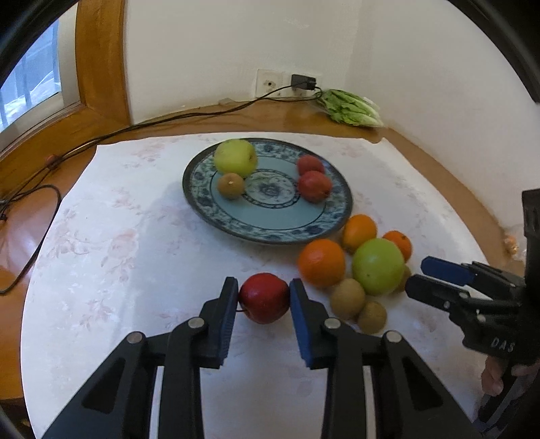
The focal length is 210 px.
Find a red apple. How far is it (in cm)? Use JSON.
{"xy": [265, 298], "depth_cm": 10.5}
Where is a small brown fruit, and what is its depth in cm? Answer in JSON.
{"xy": [230, 185], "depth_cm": 17.9}
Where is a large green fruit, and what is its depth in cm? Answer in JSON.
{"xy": [378, 266], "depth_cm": 12.4}
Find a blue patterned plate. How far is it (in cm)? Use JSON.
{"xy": [270, 223], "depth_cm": 18.1}
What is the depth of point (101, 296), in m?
0.12
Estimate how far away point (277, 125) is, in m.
0.37
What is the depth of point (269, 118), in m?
0.40
